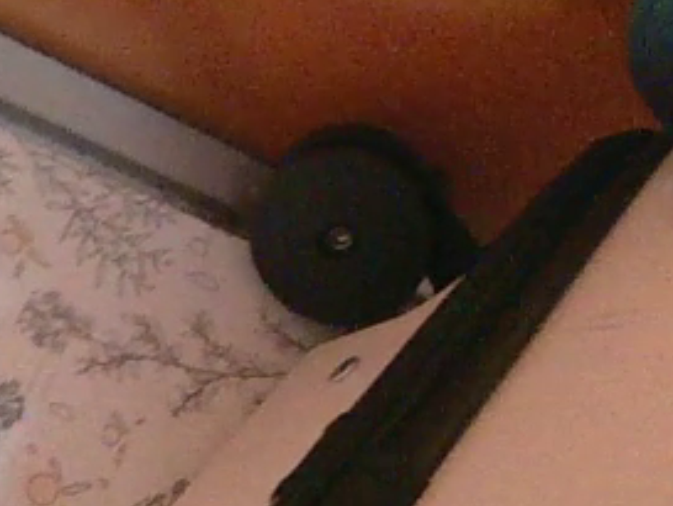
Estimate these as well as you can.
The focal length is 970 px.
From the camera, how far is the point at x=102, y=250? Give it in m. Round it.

Its depth is about 0.29 m.

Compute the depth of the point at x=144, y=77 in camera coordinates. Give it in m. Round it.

Close to 0.32 m.

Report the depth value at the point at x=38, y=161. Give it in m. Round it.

The point at x=38, y=161 sits about 0.29 m away.

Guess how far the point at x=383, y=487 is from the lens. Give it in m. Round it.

The camera is 0.18 m from the point at x=383, y=487.

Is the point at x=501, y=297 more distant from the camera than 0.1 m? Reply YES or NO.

YES

